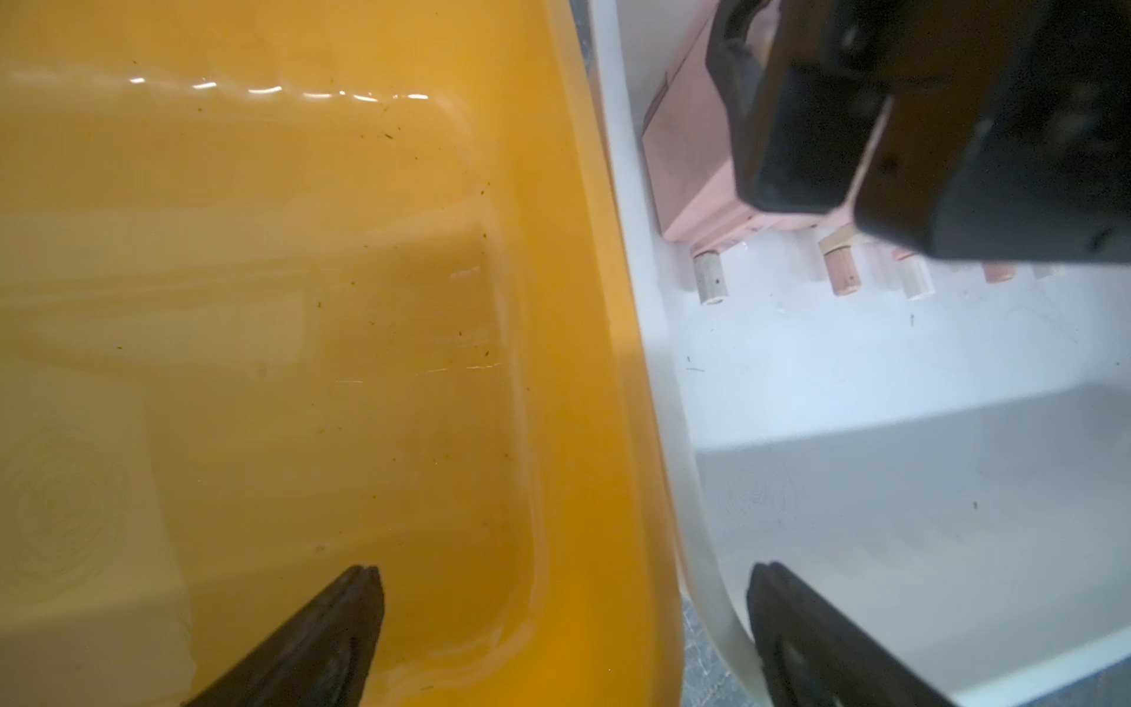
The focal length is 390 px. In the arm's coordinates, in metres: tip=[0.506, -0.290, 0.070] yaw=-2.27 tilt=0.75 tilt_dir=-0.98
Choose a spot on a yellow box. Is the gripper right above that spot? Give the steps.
Yellow box: pixel (307, 307)
Spot straight below the gripper: (525, 539)
Gap right in the picture ≈ -0.083 m
Gap up in the picture ≈ 0.078 m
Picture right, in the arm's axes = (cos(yaw), sin(yaw)) = (cos(-2.27), sin(-2.27)) = (-0.644, -0.765)
Picture up, in the arm's axes = (-sin(yaw), cos(yaw)) = (0.765, -0.644)
Move = gap right * picture right + gap up * picture up = -0.083 * (-0.644, -0.765) + 0.078 * (0.765, -0.644) = (0.113, 0.013) m
Goal = tip + move = (0.506, -0.290) + (0.113, 0.013) = (0.619, -0.277) m
Distance to move = sqrt(0.113^2 + 0.013^2) = 0.114 m
Lined up (within 0.02 m)? 0.114 >= 0.02, so no
